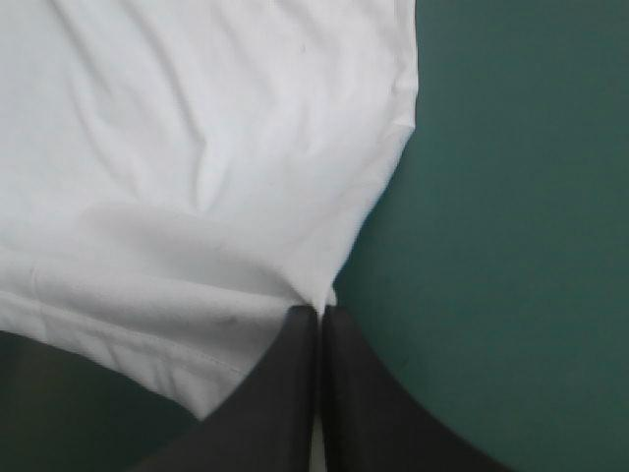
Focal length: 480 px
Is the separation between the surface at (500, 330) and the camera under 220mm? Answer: No.
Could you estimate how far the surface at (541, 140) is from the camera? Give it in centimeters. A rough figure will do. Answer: Approximately 34cm.
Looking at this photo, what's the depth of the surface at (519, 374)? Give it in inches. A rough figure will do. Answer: Maybe 12in.
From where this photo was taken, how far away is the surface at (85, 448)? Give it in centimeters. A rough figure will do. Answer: The surface at (85, 448) sits about 32cm away.
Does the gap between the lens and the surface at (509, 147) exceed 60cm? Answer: No.
